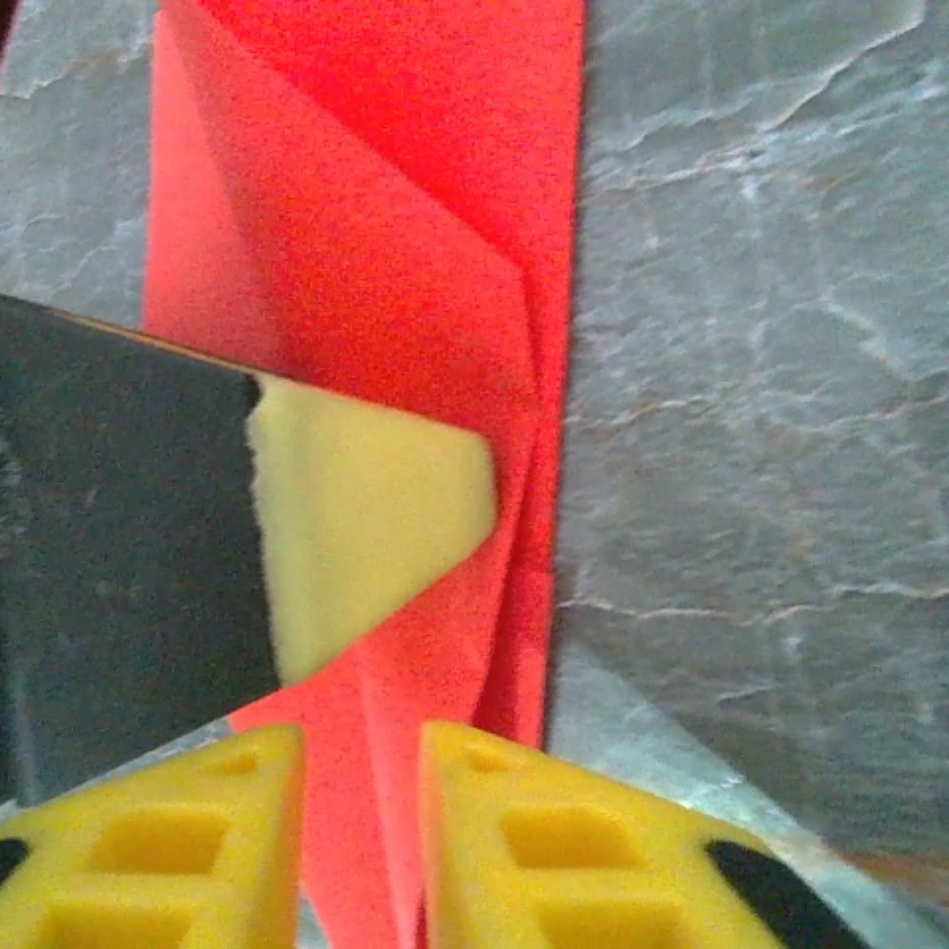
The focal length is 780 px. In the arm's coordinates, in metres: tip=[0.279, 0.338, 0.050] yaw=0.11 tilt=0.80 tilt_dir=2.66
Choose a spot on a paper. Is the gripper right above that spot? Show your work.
Paper: pixel (394, 258)
Going straight down, the gripper lands at: (490, 696)
Gap right in the picture ≈ -0.017 m
Gap up in the picture ≈ 0.067 m
Picture right, in the arm's axes = (cos(yaw), sin(yaw)) = (cos(0.11), sin(0.11)) = (0.994, 0.110)
Picture up, in the arm's axes = (-sin(yaw), cos(yaw)) = (-0.110, 0.994)
Move = gap right × picture right + gap up × picture up = -0.017 × (0.994, 0.110) + 0.067 × (-0.110, 0.994) = (-0.024, 0.065) m
Goal = tip + move = (0.279, 0.338) + (-0.024, 0.065) = (0.255, 0.403) m
Length of the move = √((-0.024)² + 0.065²) = 0.069 m
Lined up (within 0.02 m)? 0.069 ≥ 0.02, so no
